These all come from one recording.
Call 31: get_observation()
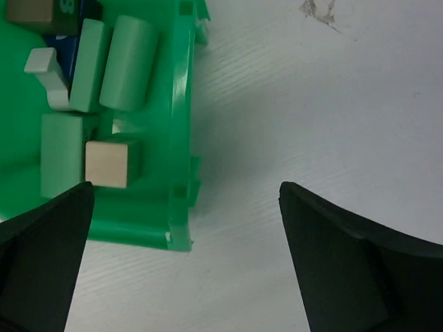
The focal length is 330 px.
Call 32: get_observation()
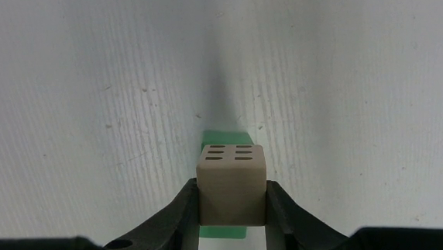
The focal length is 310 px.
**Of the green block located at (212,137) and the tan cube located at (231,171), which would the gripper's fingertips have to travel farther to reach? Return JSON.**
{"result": "green block"}

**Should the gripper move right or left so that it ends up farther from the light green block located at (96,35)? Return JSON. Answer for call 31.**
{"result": "right"}

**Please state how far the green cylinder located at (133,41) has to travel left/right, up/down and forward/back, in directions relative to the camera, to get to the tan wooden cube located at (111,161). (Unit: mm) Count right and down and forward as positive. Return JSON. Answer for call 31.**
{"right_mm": -16, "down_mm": 75, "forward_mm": 11}

